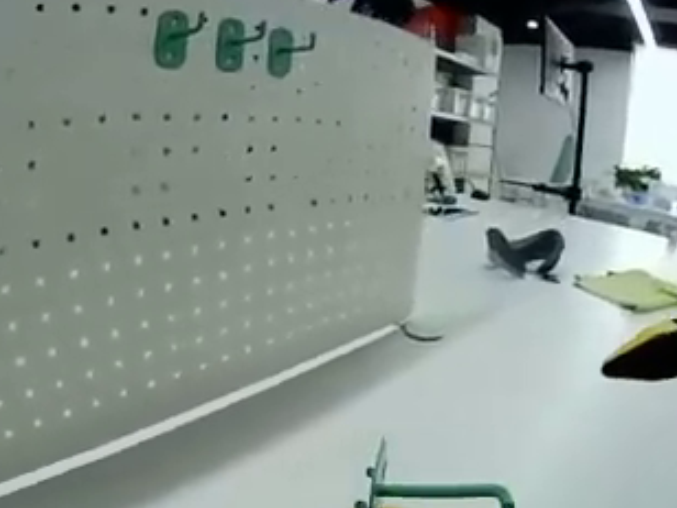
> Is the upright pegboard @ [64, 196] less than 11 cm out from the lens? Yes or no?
no
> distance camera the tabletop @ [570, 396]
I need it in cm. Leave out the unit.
43.9
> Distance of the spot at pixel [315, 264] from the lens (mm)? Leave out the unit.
465
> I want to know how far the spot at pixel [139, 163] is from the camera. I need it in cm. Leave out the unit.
30.7
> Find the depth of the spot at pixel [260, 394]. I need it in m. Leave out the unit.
0.432
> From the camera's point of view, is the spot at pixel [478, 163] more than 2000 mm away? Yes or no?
yes
